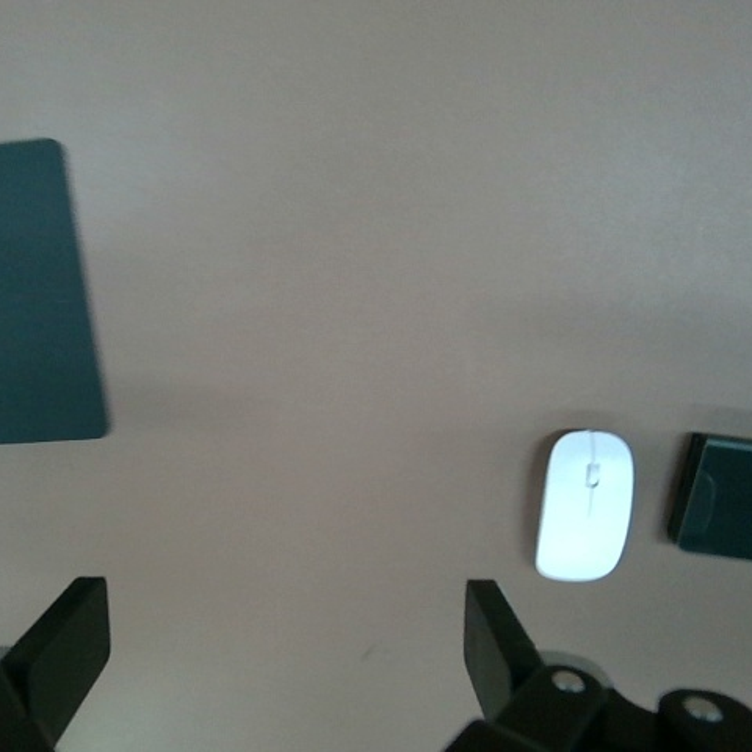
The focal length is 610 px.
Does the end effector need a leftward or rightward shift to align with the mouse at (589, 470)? Right
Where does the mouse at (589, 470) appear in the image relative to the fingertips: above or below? Above
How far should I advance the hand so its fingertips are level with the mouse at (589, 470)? Around 236 mm
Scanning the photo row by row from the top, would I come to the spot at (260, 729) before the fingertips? No
